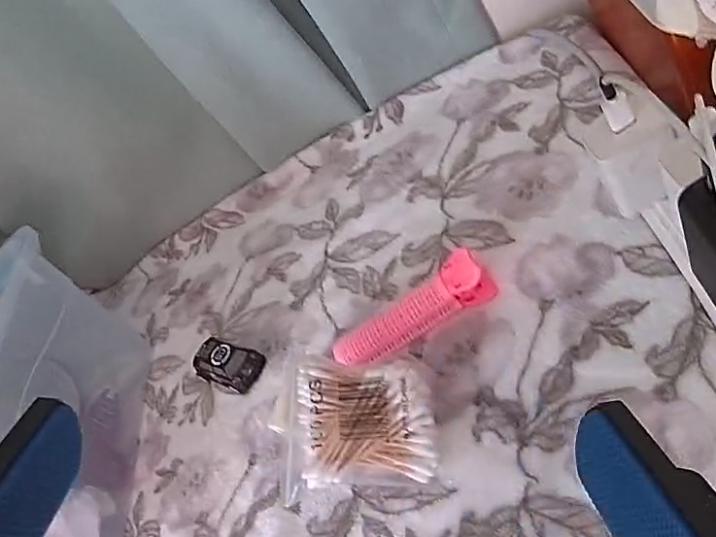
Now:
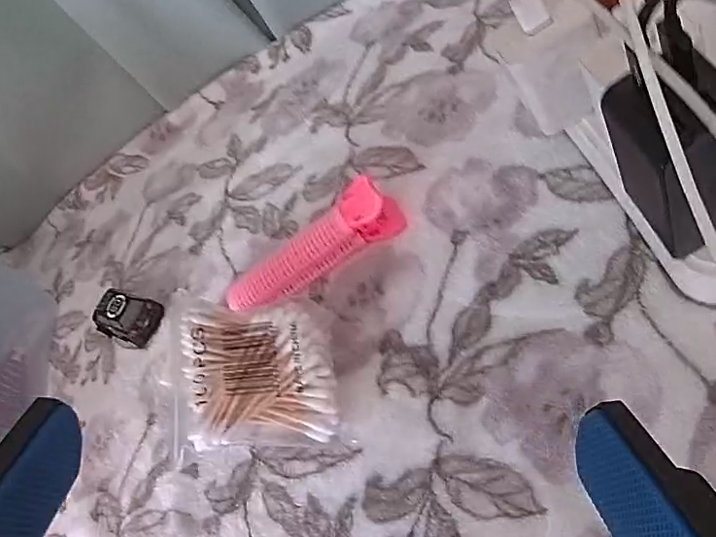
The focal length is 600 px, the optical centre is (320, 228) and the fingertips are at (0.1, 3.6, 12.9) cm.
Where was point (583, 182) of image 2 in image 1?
[654, 258]
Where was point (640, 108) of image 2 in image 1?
[708, 204]
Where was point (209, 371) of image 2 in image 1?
[324, 418]
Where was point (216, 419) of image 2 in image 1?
[329, 461]
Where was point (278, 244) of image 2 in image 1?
[380, 305]
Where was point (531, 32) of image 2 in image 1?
[618, 131]
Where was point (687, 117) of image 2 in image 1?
out of view
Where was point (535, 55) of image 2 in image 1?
[621, 151]
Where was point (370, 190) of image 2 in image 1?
[469, 262]
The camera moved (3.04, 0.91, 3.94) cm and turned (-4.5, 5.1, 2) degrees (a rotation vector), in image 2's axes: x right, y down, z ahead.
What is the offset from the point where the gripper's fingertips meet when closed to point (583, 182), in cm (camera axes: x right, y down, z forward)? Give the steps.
In image 1: (654, 258)
Lens distortion: too large to triangulate
Depth ~ 26.6 cm
Right of the camera ~ 12.5 cm
Down from the camera ~ -2.2 cm
Offset = (right, down, depth) - fingertips = (12.5, -2.2, 26.6) - (0.1, 3.6, 12.9) = (12.4, -5.8, 13.7) cm
If I closed now, would that point be between the fingertips? no
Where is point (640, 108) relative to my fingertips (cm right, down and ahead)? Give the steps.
In image 1: (708, 204)
Lens distortion: too large to triangulate
Depth ~ 16.3 cm
Right of the camera ~ 9.8 cm
Down from the camera ~ -3.7 cm
Offset = (right, down, depth) - fingertips = (9.8, -3.7, 16.3) - (0.1, 3.6, 12.9) = (9.7, -7.3, 3.4) cm
If I closed now, would that point be between the fingertips? no
